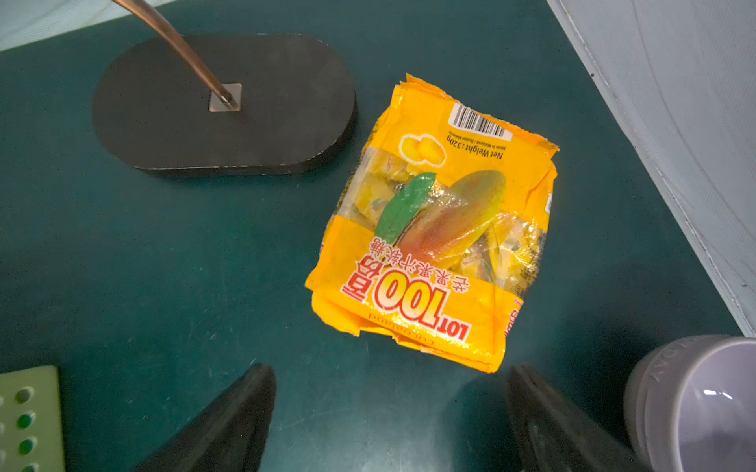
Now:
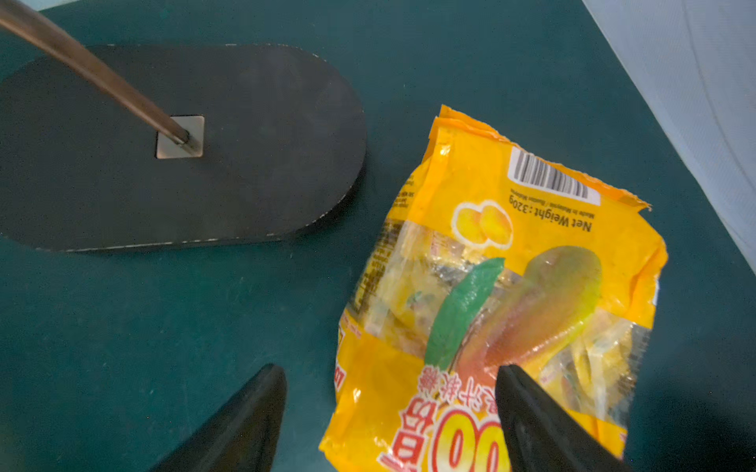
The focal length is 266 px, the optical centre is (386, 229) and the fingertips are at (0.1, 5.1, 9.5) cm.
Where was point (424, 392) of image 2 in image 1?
[374, 254]
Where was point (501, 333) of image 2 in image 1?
[433, 226]
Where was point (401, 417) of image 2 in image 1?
[356, 264]
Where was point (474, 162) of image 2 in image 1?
[420, 109]
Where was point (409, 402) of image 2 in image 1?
[362, 257]
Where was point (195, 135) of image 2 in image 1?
[235, 97]
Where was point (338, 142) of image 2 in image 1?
[333, 103]
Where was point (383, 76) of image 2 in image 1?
[373, 56]
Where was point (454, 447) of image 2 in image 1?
[391, 288]
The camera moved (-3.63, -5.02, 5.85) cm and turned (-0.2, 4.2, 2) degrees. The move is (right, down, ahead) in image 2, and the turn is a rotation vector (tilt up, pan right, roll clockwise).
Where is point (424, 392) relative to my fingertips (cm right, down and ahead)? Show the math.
In image 1: (374, 254)
Lens distortion: small
Without the rotation = (374, 254) rotated by (0.2, -4.2, -2) degrees = (355, 254)
Parallax in y = 254 - 392 = -138 px
Pixels from centre = 254 - 229 = 25 px
Depth = (focal length * move down - pixels from centre * move ahead) / parallax = (266 * (-5.02) - 25 * 5.85) / (-138) = (-1335.32 - 146.25) / (-138) = -1481.57 / (-138) = 10.7 cm
Right of the camera ≈ 1.5 cm
Down from the camera ≈ 6.1 cm
From the fingertips = (right, down, depth) - fingertips = (1.5, 6.1, 10.7) - (0.1, 5.1, 9.5) = (1.4, 1.0, 1.2) cm
Between the fingers? maybe
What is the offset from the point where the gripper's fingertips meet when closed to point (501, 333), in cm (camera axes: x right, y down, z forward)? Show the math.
In image 1: (433, 226)
Lens distortion: small
Without the rotation = (433, 226) rotated by (0.2, -4.2, -2) degrees = (413, 224)
Parallax in y = 224 - 333 = -109 px
Pixels from centre = 224 - 229 = -5 px
Depth = (focal length * move down - pixels from centre * move ahead) / parallax = (266 * (-5.02) - (-5) * 5.85) / (-109) = (-1335.32 - (-29.25)) / (-109) = -1306.07 / (-109) = 12.0 cm
Right of the camera ≈ 5.2 cm
Down from the camera ≈ 4.4 cm
From the fingertips = (right, down, depth) - fingertips = (5.2, 4.4, 12.0) - (0.1, 5.1, 9.5) = (5.1, -0.7, 2.5) cm
Between the fingers? no
